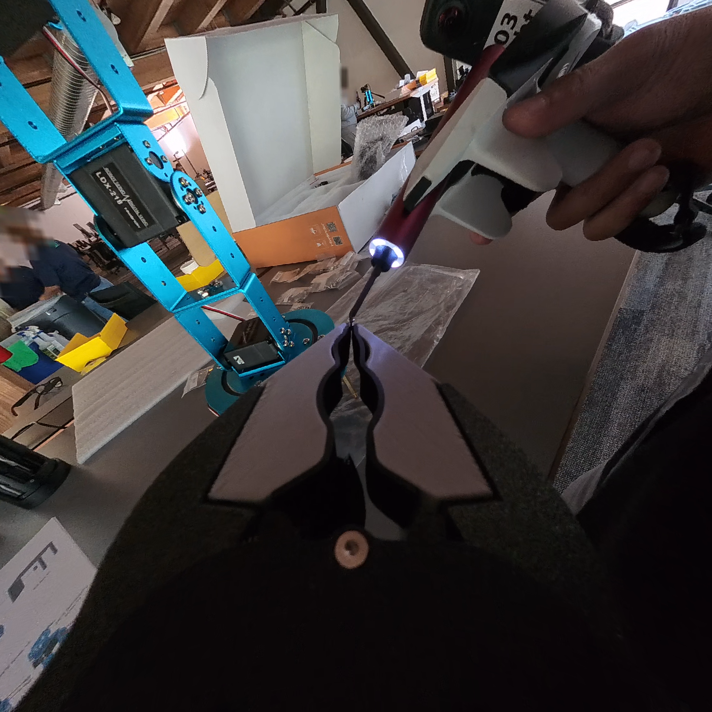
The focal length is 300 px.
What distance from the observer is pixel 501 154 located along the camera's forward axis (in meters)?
0.144

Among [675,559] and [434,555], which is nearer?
[434,555]

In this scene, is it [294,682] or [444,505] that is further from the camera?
[444,505]

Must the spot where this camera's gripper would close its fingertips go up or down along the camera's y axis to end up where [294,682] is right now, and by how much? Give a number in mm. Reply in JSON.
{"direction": "down", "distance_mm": 56}

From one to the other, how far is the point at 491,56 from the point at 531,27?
5.8 centimetres

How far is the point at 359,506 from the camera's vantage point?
20.8 centimetres

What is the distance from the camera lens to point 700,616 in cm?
11.7

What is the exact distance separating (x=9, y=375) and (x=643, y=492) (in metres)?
2.987

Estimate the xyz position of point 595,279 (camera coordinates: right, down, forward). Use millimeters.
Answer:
(225, -72, 282)

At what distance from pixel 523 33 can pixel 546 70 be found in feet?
0.087

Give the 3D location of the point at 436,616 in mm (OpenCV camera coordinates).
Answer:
(12, 38, 44)

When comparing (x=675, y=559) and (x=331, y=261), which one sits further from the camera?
(x=331, y=261)

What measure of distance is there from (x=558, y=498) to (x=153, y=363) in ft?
1.911

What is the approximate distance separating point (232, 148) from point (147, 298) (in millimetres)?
1677

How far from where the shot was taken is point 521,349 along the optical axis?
0.255 metres

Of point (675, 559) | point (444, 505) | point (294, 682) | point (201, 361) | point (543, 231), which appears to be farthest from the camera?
point (201, 361)

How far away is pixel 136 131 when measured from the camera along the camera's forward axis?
0.146 meters

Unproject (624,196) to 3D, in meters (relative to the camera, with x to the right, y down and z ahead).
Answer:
(0.150, -0.089, 0.167)

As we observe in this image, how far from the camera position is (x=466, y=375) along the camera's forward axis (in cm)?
25.6

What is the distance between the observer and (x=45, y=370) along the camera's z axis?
2.552 meters

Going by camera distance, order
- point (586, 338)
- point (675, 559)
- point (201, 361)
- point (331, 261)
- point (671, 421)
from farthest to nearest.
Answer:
point (331, 261), point (201, 361), point (586, 338), point (671, 421), point (675, 559)

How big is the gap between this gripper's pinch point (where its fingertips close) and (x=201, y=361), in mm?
372

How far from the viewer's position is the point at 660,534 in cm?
13.9

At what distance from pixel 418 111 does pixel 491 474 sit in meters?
5.212

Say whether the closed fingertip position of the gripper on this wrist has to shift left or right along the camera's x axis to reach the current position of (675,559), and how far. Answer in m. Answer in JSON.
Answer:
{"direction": "right", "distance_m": 0.139}

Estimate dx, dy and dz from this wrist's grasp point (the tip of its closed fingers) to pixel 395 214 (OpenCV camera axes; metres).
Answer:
(0.019, -0.055, -0.006)

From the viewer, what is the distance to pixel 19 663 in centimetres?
21.6
